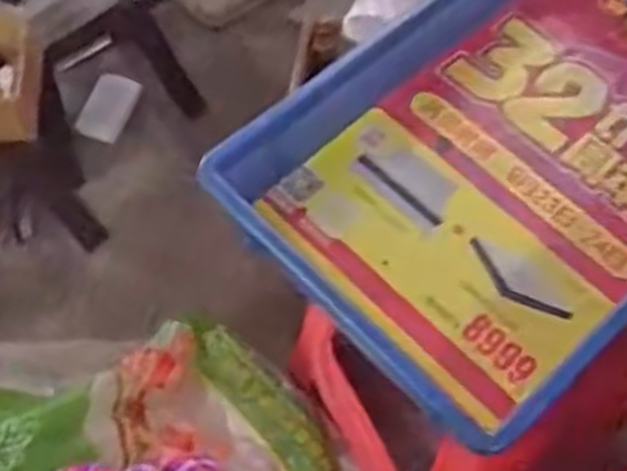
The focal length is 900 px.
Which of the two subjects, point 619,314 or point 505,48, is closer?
point 619,314

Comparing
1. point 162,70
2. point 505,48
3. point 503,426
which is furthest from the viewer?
point 162,70

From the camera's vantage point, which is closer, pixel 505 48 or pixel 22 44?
pixel 505 48

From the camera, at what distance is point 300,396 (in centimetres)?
104.8

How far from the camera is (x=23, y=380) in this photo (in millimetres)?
897

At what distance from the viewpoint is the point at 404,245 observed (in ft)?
2.222

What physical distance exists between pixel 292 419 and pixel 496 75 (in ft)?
1.571

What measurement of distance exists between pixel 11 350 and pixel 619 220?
0.600 metres

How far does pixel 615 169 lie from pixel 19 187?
2.528 ft

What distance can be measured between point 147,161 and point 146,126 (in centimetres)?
10.0

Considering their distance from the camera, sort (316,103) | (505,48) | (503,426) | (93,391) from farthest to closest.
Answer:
1. (93,391)
2. (505,48)
3. (316,103)
4. (503,426)

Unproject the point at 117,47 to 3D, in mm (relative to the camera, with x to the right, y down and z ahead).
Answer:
(-282, -270, 1325)

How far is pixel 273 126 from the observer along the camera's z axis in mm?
661

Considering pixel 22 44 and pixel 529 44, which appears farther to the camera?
pixel 22 44

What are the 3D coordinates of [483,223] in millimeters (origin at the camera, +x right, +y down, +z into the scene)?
(128, -9, 672)

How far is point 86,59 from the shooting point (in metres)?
1.330

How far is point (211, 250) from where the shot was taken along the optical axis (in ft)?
3.937

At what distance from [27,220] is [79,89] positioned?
0.243m

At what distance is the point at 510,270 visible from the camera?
0.663 m

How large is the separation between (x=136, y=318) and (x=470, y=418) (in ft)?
2.400

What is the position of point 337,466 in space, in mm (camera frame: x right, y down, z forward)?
(27, 258, 992)

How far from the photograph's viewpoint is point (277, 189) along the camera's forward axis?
0.699 m

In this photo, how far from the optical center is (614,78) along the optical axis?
73.4cm
